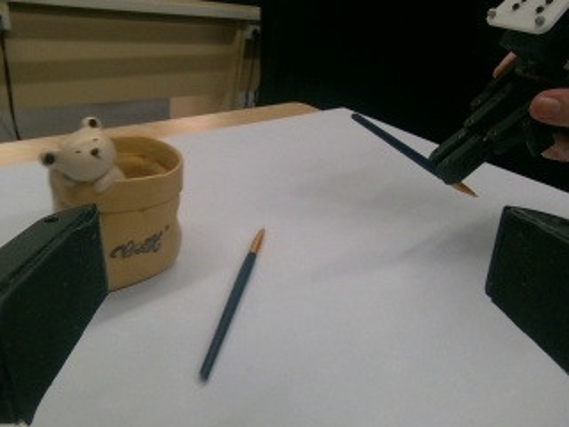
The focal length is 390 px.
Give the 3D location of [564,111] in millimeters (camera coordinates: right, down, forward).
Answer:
(190, -70, 275)

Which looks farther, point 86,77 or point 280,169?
point 86,77

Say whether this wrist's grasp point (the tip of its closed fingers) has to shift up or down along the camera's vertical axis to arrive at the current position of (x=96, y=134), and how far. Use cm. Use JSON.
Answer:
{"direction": "up", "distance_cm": 4.6}

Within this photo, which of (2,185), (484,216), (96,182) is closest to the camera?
(96,182)

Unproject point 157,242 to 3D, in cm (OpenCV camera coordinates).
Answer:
(-7.9, 1.8, 23.4)

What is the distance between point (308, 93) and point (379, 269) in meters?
1.237

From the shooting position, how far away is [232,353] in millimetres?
215

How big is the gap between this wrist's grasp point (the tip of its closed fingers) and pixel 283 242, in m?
0.204

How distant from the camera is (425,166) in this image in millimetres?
329

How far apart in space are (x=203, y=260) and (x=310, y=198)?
0.150m

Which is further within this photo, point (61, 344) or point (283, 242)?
point (283, 242)

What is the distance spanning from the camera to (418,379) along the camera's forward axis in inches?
8.91

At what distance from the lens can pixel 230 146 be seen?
1.528 feet

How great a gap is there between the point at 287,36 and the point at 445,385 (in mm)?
1469

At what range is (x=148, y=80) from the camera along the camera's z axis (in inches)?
63.92

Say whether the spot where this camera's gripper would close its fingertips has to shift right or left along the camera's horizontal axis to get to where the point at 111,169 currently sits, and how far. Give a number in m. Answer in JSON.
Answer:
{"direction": "left", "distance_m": 0.093}

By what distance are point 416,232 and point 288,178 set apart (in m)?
0.139

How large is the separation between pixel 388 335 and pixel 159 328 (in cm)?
14.3

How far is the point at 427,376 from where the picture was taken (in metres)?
0.229

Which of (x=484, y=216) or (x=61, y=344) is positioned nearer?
(x=61, y=344)

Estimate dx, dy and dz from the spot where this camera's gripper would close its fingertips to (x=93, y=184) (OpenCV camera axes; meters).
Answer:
(-0.100, -0.022, 0.078)

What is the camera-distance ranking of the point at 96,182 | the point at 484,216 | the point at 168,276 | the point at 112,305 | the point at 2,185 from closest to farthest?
the point at 96,182 < the point at 112,305 < the point at 168,276 < the point at 2,185 < the point at 484,216

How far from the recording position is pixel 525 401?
0.229 metres

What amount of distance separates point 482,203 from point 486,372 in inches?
10.14

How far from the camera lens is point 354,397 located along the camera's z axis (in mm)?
208

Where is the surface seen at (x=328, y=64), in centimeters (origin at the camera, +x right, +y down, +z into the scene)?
(14.9, -51.6, 134.9)

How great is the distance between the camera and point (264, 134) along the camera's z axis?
52.2cm
